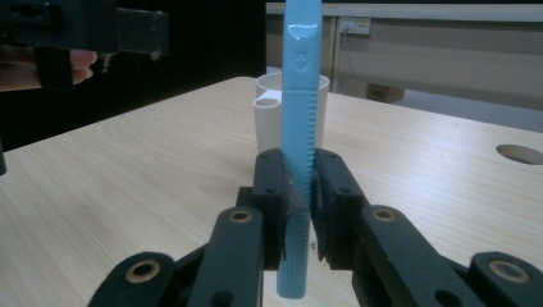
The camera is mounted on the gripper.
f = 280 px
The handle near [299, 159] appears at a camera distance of 85 mm.
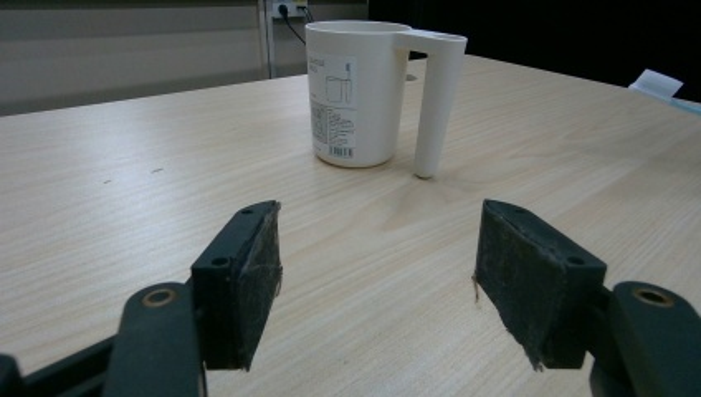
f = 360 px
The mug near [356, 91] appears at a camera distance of 240 mm.
